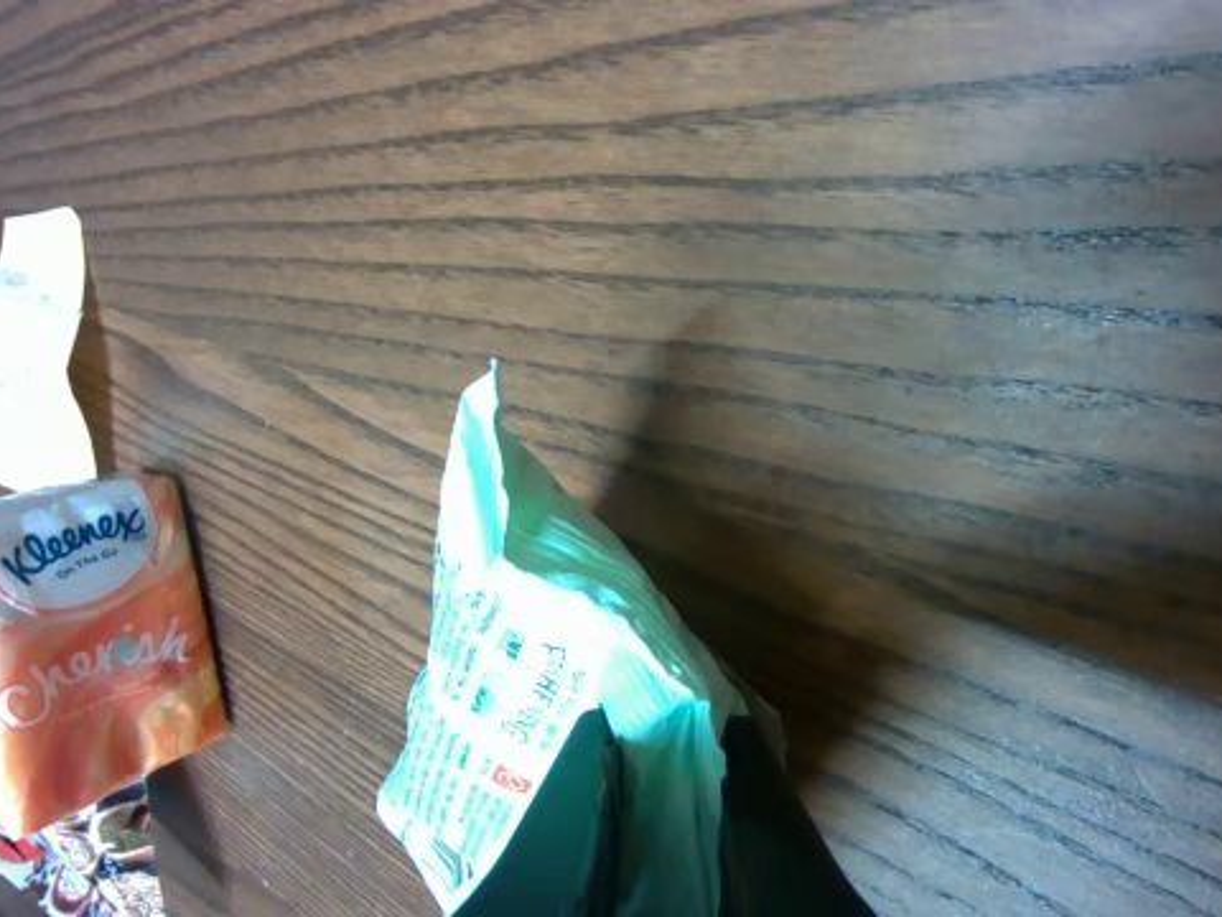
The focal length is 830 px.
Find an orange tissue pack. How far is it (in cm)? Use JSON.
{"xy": [47, 576], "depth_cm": 18.8}
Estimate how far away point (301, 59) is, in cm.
15.3
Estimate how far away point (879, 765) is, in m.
0.117
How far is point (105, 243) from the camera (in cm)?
20.9
